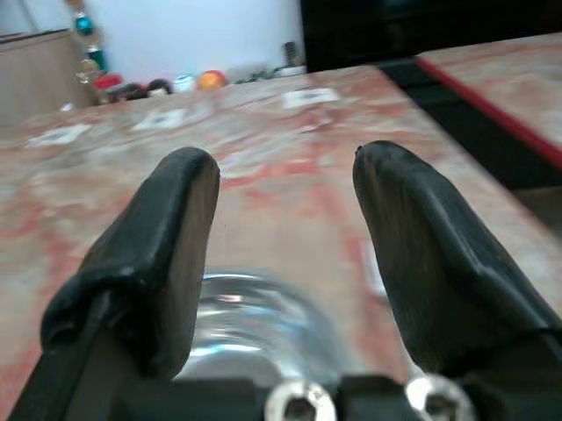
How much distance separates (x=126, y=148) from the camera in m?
0.591

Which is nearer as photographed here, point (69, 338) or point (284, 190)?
point (69, 338)

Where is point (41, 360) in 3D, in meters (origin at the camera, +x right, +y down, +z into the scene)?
(-0.039, 0.025, 0.057)

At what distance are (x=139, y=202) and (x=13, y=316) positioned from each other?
0.297m

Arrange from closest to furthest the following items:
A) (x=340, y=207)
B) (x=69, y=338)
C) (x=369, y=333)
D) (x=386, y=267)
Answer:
(x=69, y=338), (x=386, y=267), (x=369, y=333), (x=340, y=207)

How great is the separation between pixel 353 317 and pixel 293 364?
52 mm

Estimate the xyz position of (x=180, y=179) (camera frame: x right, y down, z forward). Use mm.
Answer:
(-21, -6, 72)

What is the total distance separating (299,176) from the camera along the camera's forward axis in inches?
16.45

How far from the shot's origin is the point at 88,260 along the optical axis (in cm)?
6.5

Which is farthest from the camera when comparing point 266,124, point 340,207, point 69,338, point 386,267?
point 266,124

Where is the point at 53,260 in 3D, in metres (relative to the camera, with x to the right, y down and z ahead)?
(-0.223, 0.052, 0.339)

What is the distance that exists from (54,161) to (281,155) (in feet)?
1.305

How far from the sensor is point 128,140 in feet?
2.031

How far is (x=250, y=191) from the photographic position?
0.398m

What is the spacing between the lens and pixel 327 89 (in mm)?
747

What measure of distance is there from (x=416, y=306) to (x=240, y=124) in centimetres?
57.3

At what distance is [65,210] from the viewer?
16.70 inches

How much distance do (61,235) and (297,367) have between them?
0.306 m

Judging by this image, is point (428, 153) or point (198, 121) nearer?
point (428, 153)

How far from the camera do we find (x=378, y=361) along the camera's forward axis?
20.3 centimetres

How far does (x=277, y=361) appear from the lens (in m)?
0.211

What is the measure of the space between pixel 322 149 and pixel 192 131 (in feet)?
0.847

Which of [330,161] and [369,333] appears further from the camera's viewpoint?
[330,161]
